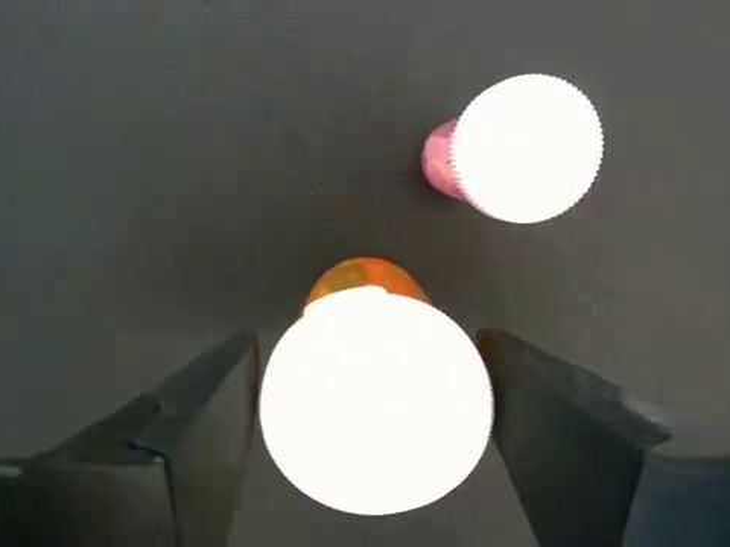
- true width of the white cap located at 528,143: 30 mm
